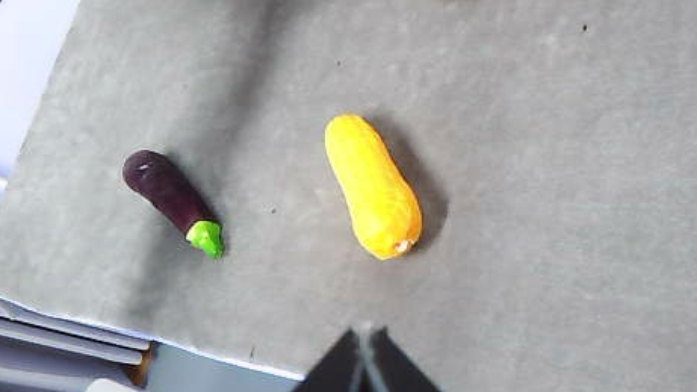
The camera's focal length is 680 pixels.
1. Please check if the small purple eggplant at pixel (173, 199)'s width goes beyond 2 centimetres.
Yes
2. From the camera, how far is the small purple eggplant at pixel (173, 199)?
Around 0.611 metres
